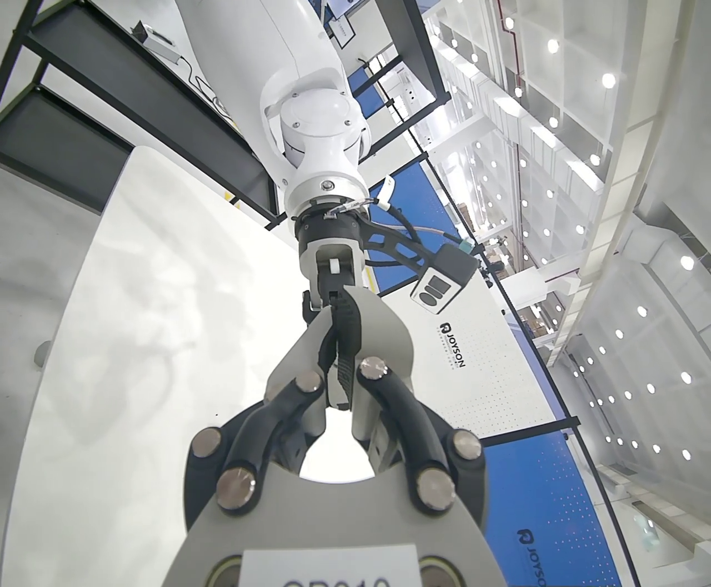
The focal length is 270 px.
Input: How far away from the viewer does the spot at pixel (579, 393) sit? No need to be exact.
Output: Its depth is about 4.3 m.
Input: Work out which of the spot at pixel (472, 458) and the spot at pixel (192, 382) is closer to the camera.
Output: The spot at pixel (472, 458) is closer.
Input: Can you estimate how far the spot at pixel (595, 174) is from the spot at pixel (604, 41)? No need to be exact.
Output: I get 1.2 m.
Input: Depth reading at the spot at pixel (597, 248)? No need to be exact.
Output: Its depth is about 2.9 m.
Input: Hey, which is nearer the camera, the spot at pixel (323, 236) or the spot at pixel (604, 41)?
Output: It's the spot at pixel (323, 236).
